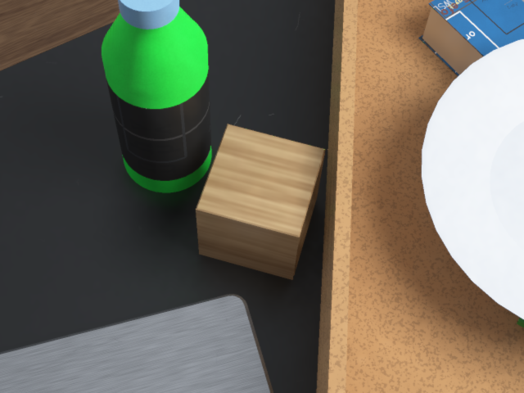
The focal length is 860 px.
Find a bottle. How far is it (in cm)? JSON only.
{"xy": [160, 93], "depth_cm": 45.0}
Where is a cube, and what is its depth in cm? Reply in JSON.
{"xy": [259, 201], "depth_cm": 47.4}
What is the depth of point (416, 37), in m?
0.605
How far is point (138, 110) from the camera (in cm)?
46.5
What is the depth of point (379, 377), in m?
0.485
